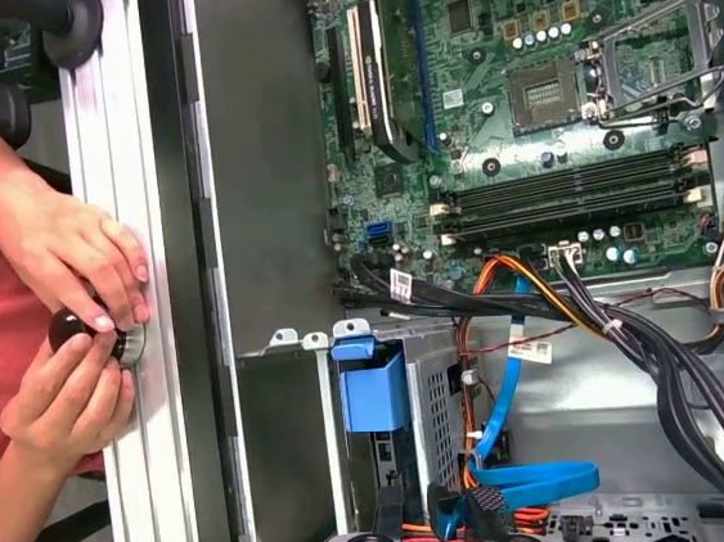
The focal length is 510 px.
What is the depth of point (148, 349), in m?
0.474
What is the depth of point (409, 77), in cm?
31.5
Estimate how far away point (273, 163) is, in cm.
29.6
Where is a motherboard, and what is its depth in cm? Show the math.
Location: (533, 129)
Edges: (325, 145), (707, 145)
Apparent size = 707 - 325 = 382 px
Real size ≈ 24.8 cm
Distance = focal length * real size / apparent size = 510 * 24.8 / 382 = 33.1 cm
